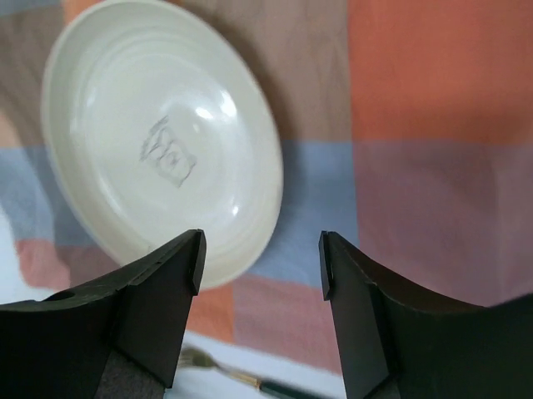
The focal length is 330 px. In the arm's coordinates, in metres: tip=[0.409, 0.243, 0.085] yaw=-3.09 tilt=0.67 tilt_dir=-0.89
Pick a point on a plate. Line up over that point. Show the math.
Plate: at (159, 141)
Spot straight below the gripper: (306, 198)
Gap right in the picture: about -0.110 m
Gap up in the picture: about 0.027 m
Picture right, in the arm's axes = (cos(yaw), sin(yaw)) = (cos(-3.09), sin(-3.09)) = (-0.999, -0.052)
Picture up, in the arm's axes = (-sin(yaw), cos(yaw)) = (0.052, -0.999)
Move = gap right * picture right + gap up * picture up = -0.110 * (-0.999, -0.052) + 0.027 * (0.052, -0.999) = (0.111, -0.021) m
New position = tip + move = (0.409, 0.243) + (0.111, -0.021) = (0.520, 0.222) m
Length of the move = sqrt(0.111^2 + (-0.021)^2) = 0.113 m
Lined up before the move (within 0.02 m)? 0.113 >= 0.02, so no
